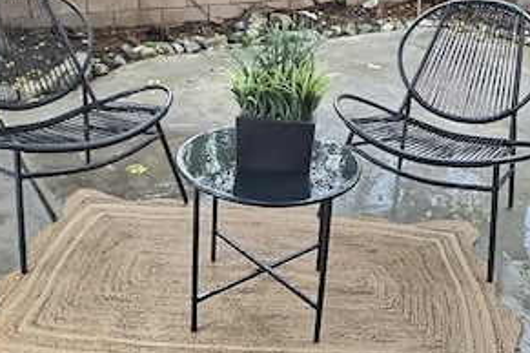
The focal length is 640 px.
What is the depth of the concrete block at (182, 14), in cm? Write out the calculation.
Edge pixels: (162, 20), (207, 15)
Real size ≈ 35.0 cm
Apparent size = sqrt((207 - 162)^2 + (20 - 15)^2) = 45 px
Depth = focal length * real size / apparent size = 640 * 35.0 / 45 = 497.8 cm
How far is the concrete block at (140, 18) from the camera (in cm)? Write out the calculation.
Edge pixels: (114, 19), (162, 16)
Real size ≈ 35.8 cm
Apparent size = sqrt((162 - 114)^2 + (19 - 16)^2) = 48 px
Depth = focal length * real size / apparent size = 640 * 35.8 / 48 = 477.3 cm
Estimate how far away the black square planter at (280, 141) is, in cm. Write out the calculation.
Edge pixels: (236, 144), (313, 144)
Real size ≈ 20.3 cm
Apparent size = 313 - 236 = 77 px
Depth = focal length * real size / apparent size = 640 * 20.3 / 77 = 168.7 cm
